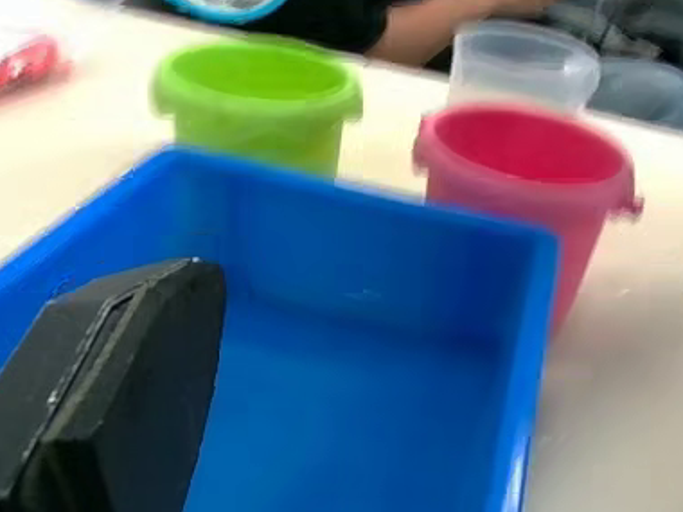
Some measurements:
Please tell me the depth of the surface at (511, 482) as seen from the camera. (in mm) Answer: 191mm.
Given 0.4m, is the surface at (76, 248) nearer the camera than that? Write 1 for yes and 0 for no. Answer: 1
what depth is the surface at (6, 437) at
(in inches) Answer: 2.3in.
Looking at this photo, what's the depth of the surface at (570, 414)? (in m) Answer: 0.322m.
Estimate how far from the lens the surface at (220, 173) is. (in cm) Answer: 34.3cm.
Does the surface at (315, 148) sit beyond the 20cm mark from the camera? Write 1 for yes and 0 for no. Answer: 1
